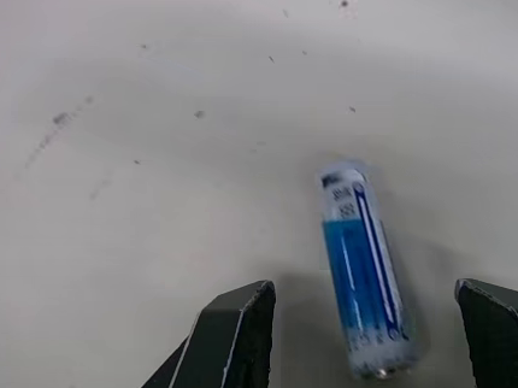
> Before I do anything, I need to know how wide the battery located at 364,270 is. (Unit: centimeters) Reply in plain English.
The width across the battery located at 364,270 works out to 1.4 cm.
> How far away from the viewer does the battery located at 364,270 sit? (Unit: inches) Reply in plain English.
The battery located at 364,270 sits 4.2 in from the camera.
